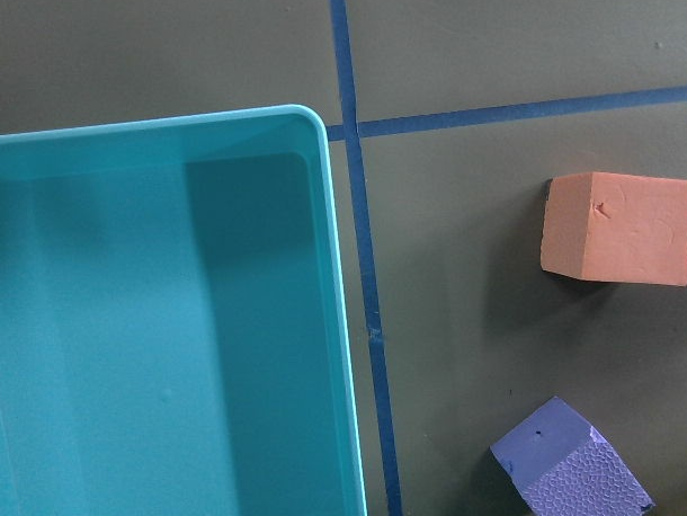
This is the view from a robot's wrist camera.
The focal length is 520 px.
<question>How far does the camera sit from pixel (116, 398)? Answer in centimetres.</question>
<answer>It's about 34.5cm away.</answer>
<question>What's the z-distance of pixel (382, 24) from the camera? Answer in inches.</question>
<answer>That's 13.0in.</answer>
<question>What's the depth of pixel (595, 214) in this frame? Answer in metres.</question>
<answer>It's 0.292m away.</answer>
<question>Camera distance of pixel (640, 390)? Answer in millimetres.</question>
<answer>Roughly 366mm.</answer>
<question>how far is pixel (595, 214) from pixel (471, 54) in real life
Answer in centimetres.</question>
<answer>Around 12.9cm.</answer>
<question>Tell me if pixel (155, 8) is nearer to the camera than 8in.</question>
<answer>no</answer>
